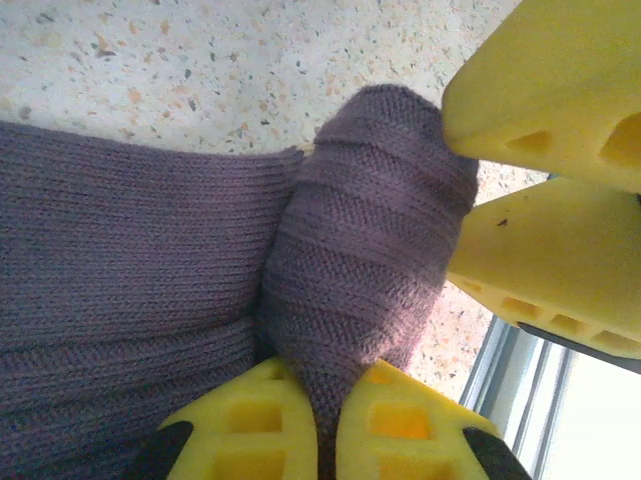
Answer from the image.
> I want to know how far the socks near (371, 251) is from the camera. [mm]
75 millimetres, roughly.
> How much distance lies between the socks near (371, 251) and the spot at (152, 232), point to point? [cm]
About 4.6 centimetres.
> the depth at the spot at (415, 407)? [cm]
Maybe 6.8 centimetres.
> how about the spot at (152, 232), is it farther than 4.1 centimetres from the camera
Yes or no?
yes
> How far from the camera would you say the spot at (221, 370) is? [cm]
The camera is 8.8 centimetres from the spot at (221, 370).
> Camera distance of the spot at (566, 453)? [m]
I'd say 0.230 metres.
